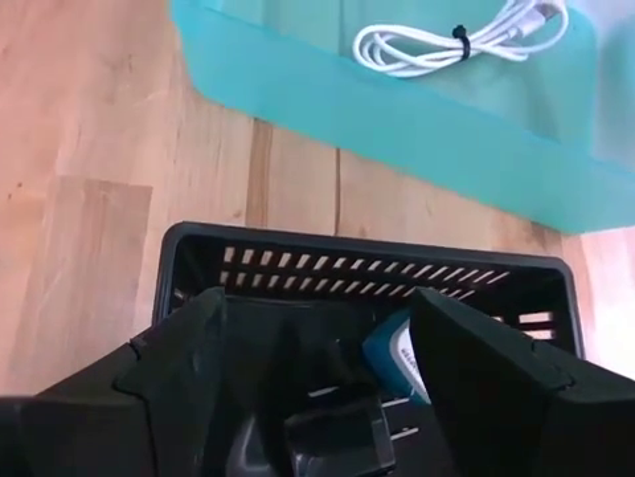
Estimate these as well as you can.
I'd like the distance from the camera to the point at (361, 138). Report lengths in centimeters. Depth: 21.1 cm.
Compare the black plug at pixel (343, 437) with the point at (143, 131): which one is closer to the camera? The black plug at pixel (343, 437), I think.
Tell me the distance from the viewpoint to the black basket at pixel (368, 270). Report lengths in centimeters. I'd say 16.7 cm.
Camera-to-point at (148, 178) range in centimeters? Estimated at 19.3 cm.
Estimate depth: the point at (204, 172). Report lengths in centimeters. I'd estimate 20.1 cm.
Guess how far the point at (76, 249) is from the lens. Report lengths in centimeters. Approximately 17.6 cm.
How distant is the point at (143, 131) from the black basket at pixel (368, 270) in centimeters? Straight line: 12.3 cm.
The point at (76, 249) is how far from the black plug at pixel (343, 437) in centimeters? Roughly 13.1 cm.
